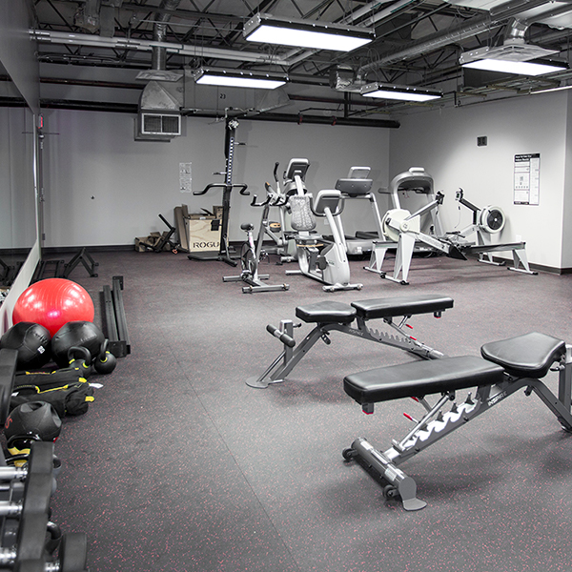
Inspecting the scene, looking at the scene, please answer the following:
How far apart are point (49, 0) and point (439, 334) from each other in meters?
6.37

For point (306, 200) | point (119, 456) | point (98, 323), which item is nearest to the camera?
point (119, 456)

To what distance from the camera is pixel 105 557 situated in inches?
70.6

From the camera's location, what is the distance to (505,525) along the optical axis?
1967 millimetres

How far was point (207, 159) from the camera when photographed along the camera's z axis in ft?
34.0

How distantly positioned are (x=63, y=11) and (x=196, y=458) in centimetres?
741

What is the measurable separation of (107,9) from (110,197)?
426 cm

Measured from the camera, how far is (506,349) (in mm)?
2539

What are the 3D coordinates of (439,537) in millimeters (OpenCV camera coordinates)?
(548, 900, 1907)

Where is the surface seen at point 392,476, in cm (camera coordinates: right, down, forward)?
(43, 77, 215)

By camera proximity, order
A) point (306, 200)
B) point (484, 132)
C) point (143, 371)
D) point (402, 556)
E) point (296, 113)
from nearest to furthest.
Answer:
1. point (402, 556)
2. point (143, 371)
3. point (306, 200)
4. point (484, 132)
5. point (296, 113)

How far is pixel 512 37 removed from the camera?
196 inches

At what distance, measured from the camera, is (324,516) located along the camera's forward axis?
80.2 inches

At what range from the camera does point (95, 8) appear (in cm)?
573

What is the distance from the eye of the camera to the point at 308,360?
3.85 meters

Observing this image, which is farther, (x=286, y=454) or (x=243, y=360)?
(x=243, y=360)

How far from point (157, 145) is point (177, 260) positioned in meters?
2.55

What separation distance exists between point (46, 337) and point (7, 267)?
768mm

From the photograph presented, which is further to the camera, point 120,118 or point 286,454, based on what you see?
point 120,118

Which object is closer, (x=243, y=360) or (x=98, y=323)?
(x=243, y=360)

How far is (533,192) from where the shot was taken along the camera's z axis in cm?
795

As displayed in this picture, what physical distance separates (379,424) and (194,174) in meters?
8.38

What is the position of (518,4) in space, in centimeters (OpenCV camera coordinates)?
(204, -247, 467)
